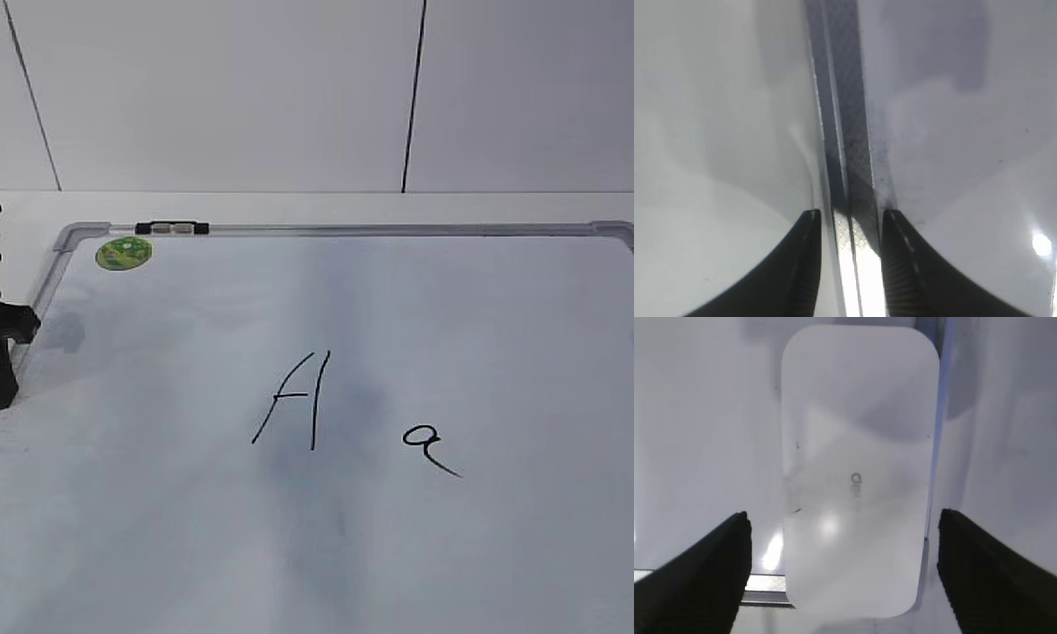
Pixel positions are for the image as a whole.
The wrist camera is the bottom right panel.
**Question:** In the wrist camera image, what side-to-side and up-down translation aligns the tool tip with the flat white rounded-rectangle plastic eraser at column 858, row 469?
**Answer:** right 0.7 cm, up 1.7 cm

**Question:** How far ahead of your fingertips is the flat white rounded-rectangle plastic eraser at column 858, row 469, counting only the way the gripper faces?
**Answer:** 1.8 cm

